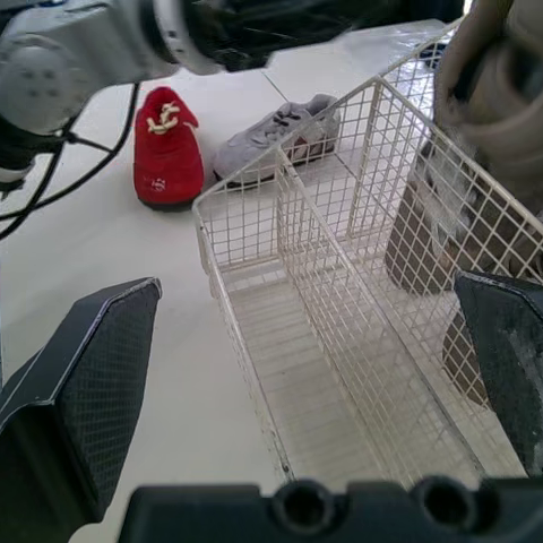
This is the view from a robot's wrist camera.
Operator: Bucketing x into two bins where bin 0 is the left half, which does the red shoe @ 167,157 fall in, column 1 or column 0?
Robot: column 0
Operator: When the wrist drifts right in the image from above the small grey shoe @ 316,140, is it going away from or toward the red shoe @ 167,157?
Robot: away from
